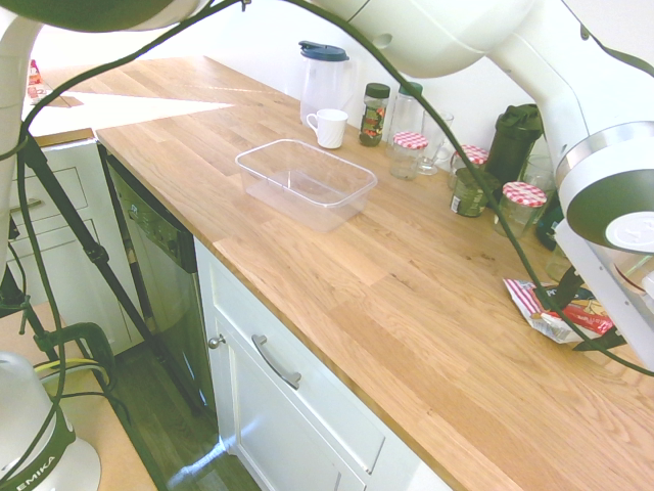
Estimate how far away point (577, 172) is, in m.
0.313
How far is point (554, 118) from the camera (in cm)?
36.1
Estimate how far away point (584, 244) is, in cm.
46.3
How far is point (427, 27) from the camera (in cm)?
20.2
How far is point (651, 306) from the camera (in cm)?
38.0
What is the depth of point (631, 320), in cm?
41.7
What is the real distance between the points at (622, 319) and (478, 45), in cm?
36.8
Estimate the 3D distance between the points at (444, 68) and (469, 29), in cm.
2.8
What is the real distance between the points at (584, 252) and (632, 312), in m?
0.082
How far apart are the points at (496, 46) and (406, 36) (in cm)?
5.5
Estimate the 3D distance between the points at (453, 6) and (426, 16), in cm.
1.3
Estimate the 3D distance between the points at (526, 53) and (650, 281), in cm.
23.5
